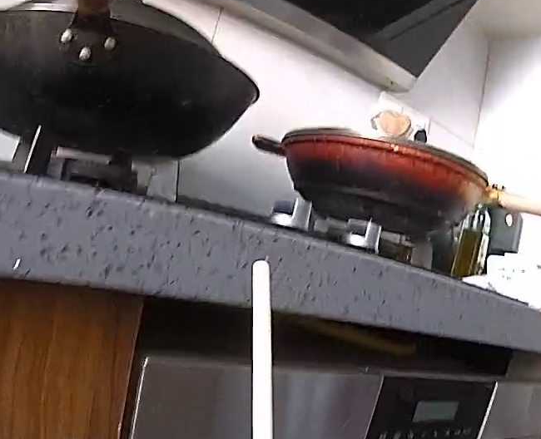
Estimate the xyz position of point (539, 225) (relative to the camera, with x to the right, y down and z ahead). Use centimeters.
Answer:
(64.1, -1.6, 111.3)

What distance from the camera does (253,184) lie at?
3.133 feet

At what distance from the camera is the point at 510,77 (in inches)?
49.97

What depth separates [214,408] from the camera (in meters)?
0.298

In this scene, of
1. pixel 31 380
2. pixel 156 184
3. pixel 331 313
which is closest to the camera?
pixel 31 380

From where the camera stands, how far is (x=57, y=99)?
43.3 cm

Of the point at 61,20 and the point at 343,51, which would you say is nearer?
the point at 61,20

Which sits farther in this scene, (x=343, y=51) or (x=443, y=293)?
(x=343, y=51)

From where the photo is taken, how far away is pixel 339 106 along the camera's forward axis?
1.060m

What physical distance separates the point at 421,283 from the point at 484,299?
0.092 metres

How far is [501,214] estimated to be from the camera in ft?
3.469

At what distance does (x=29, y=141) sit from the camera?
47.3 centimetres

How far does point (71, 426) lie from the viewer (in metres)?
0.247

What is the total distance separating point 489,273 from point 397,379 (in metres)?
0.495

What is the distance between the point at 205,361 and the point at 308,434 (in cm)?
10.7

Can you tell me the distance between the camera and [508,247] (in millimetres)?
1086

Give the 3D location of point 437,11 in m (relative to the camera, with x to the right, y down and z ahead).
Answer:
(0.342, -0.456, 0.982)

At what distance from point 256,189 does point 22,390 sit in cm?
74.9

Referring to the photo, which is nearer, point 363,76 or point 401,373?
point 401,373

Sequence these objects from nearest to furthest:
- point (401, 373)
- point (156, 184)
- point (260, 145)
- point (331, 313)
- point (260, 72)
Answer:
point (331, 313), point (401, 373), point (156, 184), point (260, 145), point (260, 72)

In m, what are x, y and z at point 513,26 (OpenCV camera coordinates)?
(0.655, -0.571, 1.238)

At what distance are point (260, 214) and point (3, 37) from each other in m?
0.627

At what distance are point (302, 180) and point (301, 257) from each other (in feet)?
1.575
